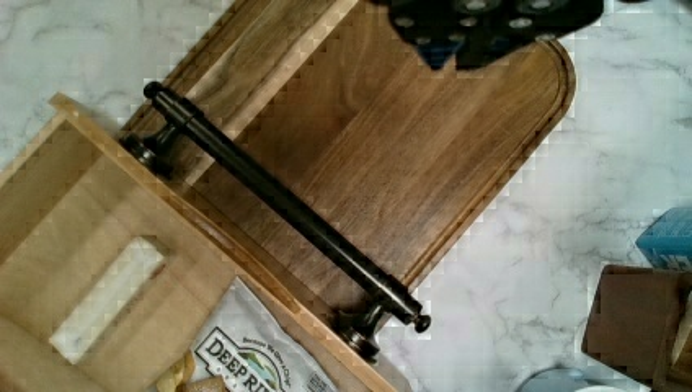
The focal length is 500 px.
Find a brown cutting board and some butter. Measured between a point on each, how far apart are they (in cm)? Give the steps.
Brown cutting board: at (384, 154), depth ≈ 47.7 cm
Butter: at (106, 298), depth ≈ 42.8 cm
Gap across the image ≈ 26.9 cm
Depth gap = 47.7 − 42.8 = 4.9 cm
Straight-line distance = √(gap across the image² + depth gap²) = √(26.9² + 4.9²) = 27.3 cm
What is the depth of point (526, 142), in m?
0.470
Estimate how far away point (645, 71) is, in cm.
49.3
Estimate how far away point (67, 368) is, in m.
0.453
